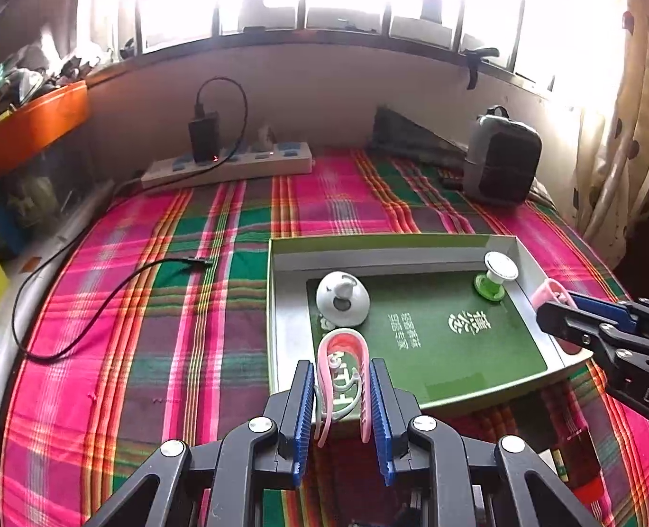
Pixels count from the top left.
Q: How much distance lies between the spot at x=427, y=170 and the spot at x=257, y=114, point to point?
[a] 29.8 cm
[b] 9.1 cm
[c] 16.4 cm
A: a
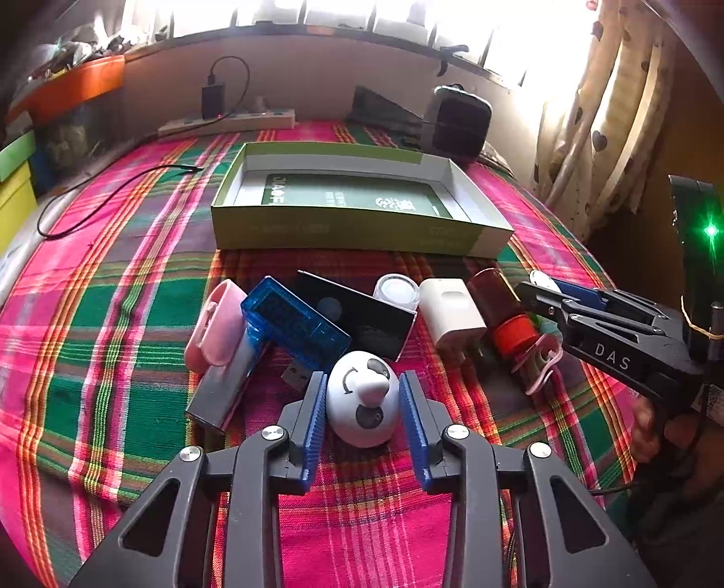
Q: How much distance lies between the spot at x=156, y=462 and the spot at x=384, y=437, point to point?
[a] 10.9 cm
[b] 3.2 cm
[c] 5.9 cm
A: a
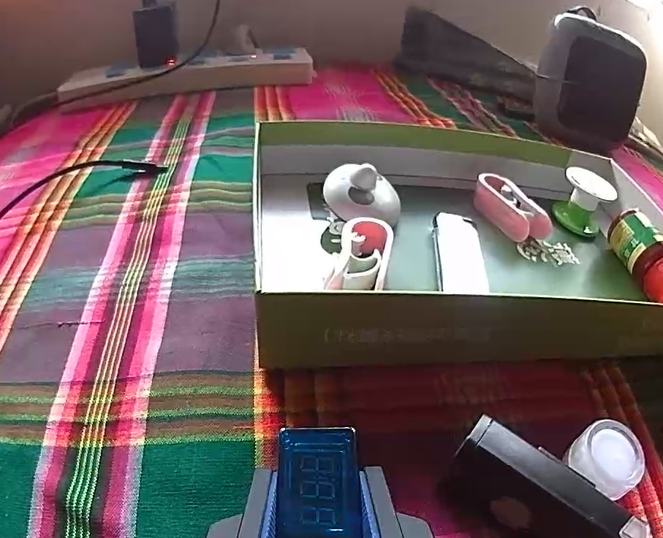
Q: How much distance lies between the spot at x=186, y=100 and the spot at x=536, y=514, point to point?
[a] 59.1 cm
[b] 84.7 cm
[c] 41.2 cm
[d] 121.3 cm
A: c
